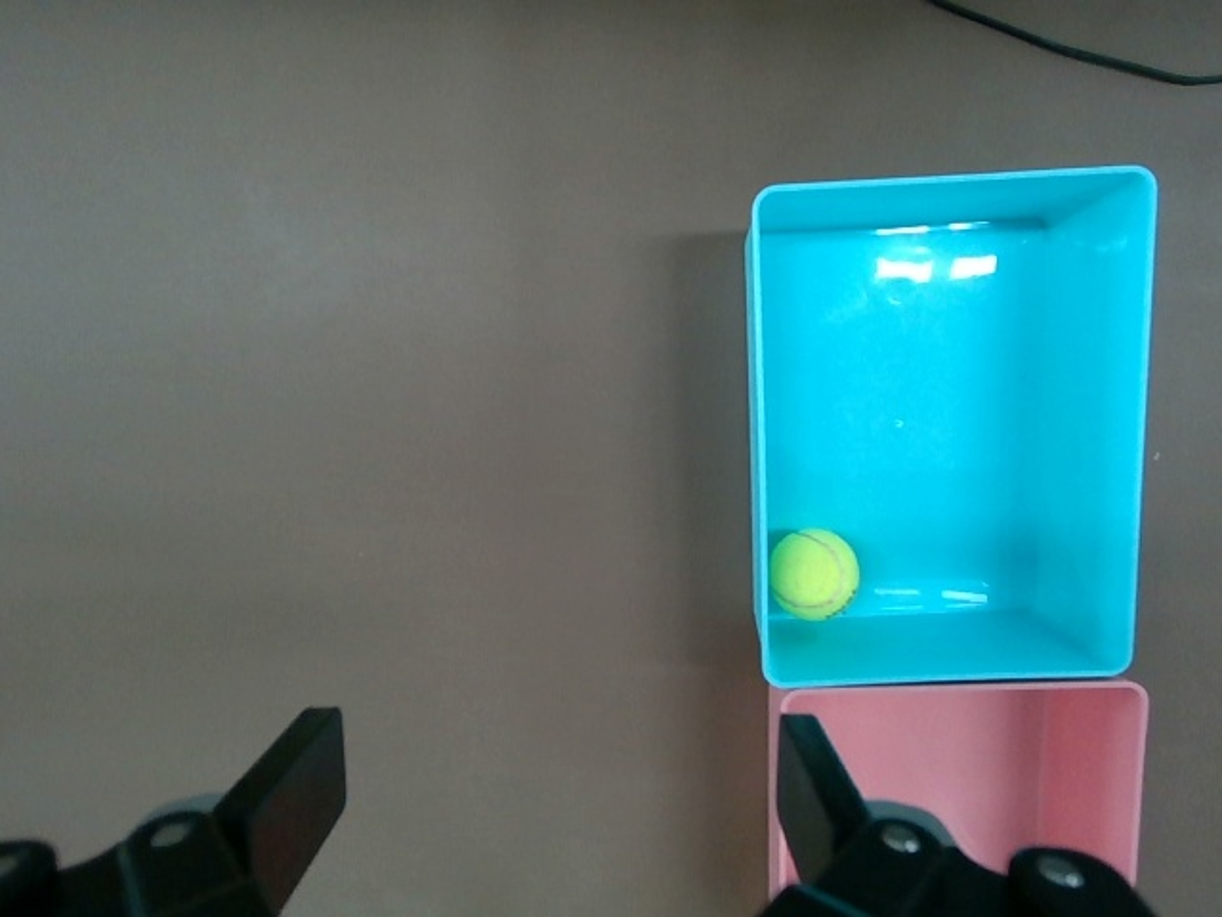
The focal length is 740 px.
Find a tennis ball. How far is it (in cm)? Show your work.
Location: (816, 574)
Opposite edges: (814, 530), (814, 619)
Size in the image = 619 - 530 = 89 px
Physical size ≈ 6.3 cm
Distance = focal length * physical size / size in the image = 740 * 6.3 / 89 = 52.4 cm
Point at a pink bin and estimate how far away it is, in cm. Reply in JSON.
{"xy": [1070, 746], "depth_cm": 55.4}
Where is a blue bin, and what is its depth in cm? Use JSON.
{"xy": [1127, 421], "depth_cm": 46.1}
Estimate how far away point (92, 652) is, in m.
0.605
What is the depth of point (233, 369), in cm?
57.0
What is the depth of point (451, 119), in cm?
53.9
